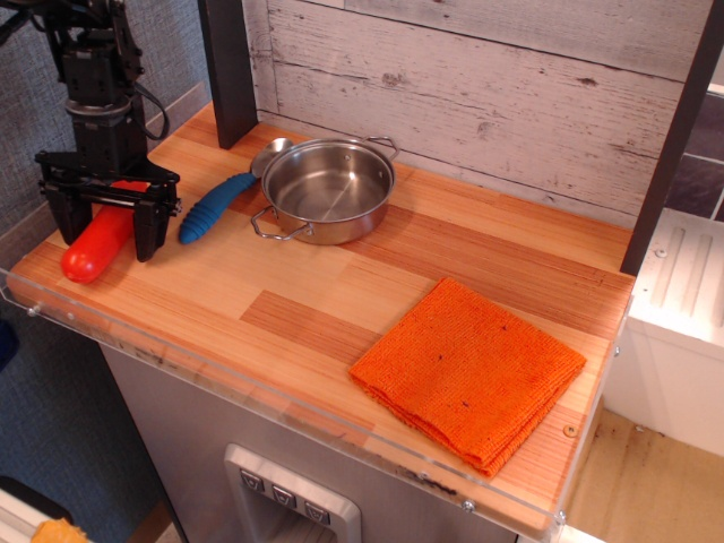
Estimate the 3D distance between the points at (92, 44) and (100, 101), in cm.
3.5
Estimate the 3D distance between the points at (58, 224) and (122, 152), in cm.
7.6
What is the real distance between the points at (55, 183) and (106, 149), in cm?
5.2
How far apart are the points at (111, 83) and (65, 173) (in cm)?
8.5
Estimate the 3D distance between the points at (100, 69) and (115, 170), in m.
0.066
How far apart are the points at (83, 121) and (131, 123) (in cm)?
3.4
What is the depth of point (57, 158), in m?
0.470
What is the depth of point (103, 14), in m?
0.399
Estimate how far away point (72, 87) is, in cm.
42.7
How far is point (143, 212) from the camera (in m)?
0.464
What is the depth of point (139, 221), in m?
0.468
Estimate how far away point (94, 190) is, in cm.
47.4
